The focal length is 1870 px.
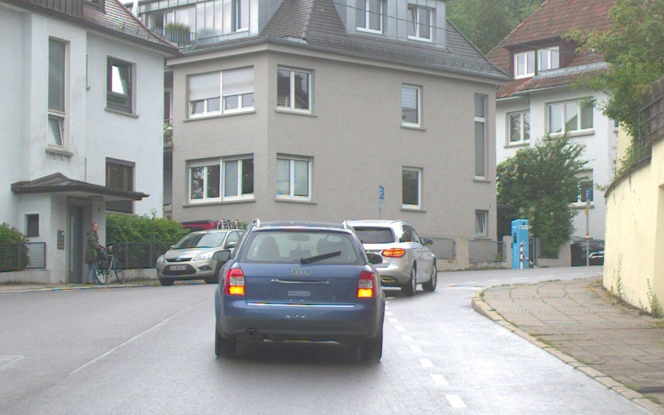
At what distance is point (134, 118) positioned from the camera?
183 feet

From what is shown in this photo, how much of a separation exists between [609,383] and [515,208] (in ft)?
187

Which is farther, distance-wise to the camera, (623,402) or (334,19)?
(334,19)

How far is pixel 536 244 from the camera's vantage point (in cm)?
6475

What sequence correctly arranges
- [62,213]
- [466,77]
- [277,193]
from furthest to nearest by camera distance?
1. [466,77]
2. [277,193]
3. [62,213]

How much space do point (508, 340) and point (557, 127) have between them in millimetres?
57070

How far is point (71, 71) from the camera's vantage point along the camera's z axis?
5272 cm

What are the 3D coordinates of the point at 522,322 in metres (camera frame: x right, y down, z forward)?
(2.74, 1.65, 26.96)

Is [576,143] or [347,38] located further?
[576,143]

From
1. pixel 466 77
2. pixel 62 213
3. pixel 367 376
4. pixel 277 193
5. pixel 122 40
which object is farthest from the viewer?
pixel 466 77

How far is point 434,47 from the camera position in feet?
227

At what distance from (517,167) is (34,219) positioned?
1129 inches

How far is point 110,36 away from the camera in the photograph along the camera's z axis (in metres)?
54.6

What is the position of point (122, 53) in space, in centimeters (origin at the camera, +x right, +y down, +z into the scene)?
(-615, -452, 5519)

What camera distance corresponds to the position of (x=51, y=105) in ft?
167

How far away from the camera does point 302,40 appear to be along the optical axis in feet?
209

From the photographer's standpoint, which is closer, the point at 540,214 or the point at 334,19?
the point at 334,19

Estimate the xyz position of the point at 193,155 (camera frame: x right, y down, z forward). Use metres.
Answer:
(-4.92, -1.85, 66.82)

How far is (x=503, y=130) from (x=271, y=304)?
178ft

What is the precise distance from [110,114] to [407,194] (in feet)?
53.1

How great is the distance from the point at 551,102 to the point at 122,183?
2958 centimetres

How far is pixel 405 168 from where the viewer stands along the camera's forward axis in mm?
67592

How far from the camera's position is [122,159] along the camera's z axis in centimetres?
5504
